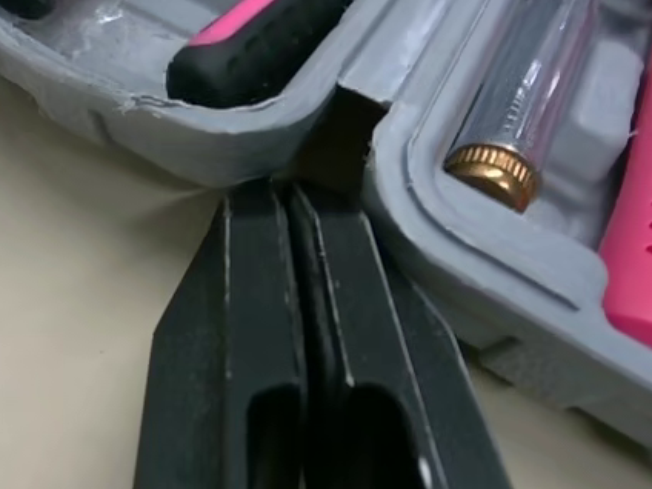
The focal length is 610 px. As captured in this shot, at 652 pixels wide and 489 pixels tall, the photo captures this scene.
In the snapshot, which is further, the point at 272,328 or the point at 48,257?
the point at 48,257

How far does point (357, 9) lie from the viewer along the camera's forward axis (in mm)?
95

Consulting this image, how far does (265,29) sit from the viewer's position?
0.292 ft

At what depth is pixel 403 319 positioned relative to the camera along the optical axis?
0.069 meters

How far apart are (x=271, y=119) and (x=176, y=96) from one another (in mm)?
18

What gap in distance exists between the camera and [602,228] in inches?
4.02

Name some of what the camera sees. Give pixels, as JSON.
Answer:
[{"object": "clear-handled tester", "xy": [537, 73]}]

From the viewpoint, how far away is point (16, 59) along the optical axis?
0.077m

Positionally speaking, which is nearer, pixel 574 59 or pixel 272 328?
pixel 272 328

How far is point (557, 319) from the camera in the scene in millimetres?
73

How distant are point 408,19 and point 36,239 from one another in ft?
0.216

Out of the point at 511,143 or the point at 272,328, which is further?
the point at 511,143

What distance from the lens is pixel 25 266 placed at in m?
0.084

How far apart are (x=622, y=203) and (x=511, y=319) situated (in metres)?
0.032

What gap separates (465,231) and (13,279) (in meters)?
0.062

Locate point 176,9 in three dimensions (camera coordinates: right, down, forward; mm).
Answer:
(-27, -42, 103)

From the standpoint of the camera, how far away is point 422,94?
0.274ft

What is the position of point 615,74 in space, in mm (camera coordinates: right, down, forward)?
(50, -29, 107)
